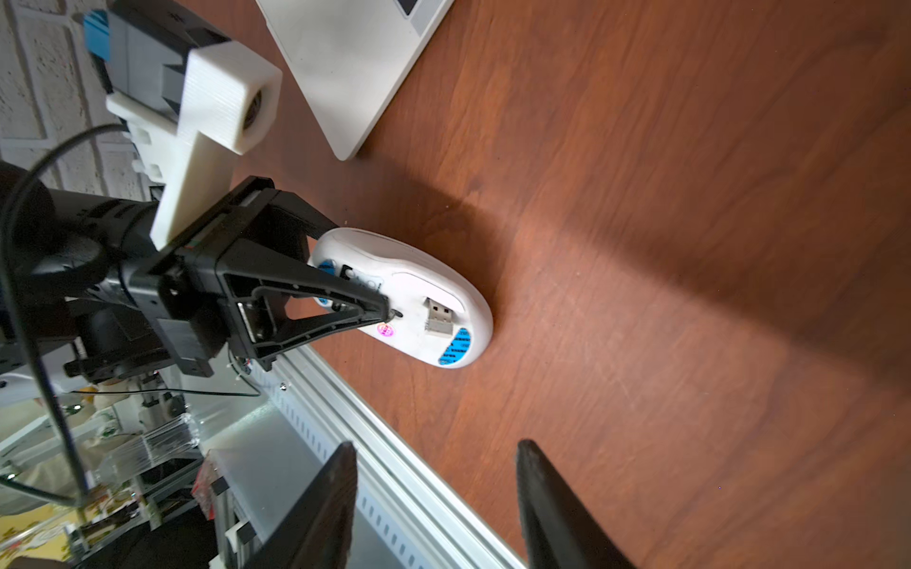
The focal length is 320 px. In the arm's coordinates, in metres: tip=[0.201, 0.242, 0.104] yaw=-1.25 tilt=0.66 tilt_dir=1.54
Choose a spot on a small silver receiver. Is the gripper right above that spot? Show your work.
Small silver receiver: at (439, 316)
Where the gripper would land: (551, 344)
Offset right in the picture ≈ -0.049 m
Offset up in the picture ≈ 0.013 m
Picture right, in the arm's axes = (cos(yaw), sin(yaw)) = (cos(-1.25), sin(-1.25)) = (0.315, -0.949)
Picture up, in the arm's axes = (-sin(yaw), cos(yaw)) = (0.949, 0.315)
Move = offset right × picture right + offset up × picture up = -0.049 × (0.315, -0.949) + 0.013 × (0.949, 0.315) = (-0.003, 0.051) m
Goal = tip + move = (0.201, 0.242) + (-0.003, 0.051) = (0.198, 0.293) m
Length of the move = √((-0.003)² + 0.051²) = 0.051 m
Lined up (within 0.02 m)? 0.051 ≥ 0.02, so no
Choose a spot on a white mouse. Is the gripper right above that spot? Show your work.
White mouse: at (408, 295)
Where the gripper would land: (551, 344)
Offset right in the picture ≈ -0.063 m
Offset up in the picture ≈ 0.024 m
Picture right, in the arm's axes = (cos(yaw), sin(yaw)) = (cos(-1.25), sin(-1.25)) = (0.315, -0.949)
Picture up, in the arm's axes = (-sin(yaw), cos(yaw)) = (0.949, 0.315)
Move = offset right × picture right + offset up × picture up = -0.063 × (0.315, -0.949) + 0.024 × (0.949, 0.315) = (0.003, 0.067) m
Goal = tip + move = (0.201, 0.242) + (0.003, 0.067) = (0.204, 0.309) m
Length of the move = √(0.003² + 0.067²) = 0.067 m
Lined up (within 0.02 m)? 0.067 ≥ 0.02, so no
